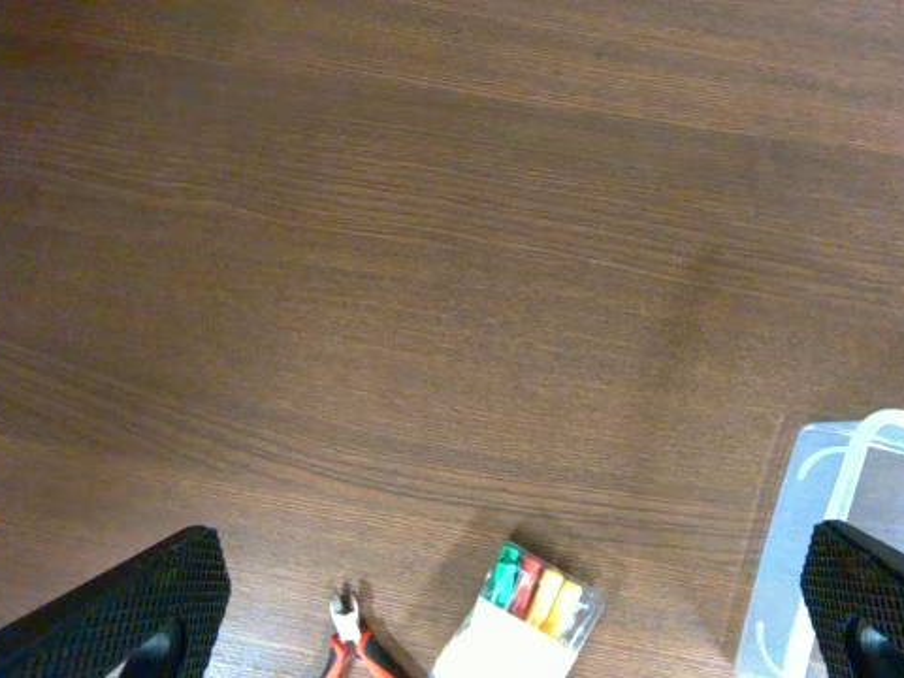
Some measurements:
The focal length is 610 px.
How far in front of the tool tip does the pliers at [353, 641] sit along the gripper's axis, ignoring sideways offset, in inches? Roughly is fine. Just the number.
7
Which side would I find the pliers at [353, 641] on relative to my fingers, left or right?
left
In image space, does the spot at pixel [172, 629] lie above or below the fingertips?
below
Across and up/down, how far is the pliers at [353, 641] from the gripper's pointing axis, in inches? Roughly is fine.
left: 4 / down: 10
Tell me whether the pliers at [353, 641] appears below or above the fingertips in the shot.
below
